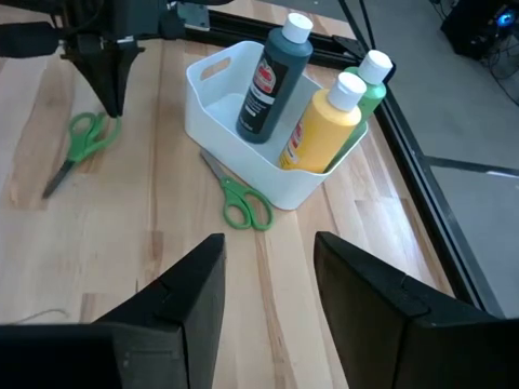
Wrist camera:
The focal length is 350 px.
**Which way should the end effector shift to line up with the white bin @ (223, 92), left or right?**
From the hand's current position, the white bin @ (223, 92) is to the left.

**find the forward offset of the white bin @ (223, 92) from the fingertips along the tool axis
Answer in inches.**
The fingertips would come level with the white bin @ (223, 92) after a forward move of 15.8 in.

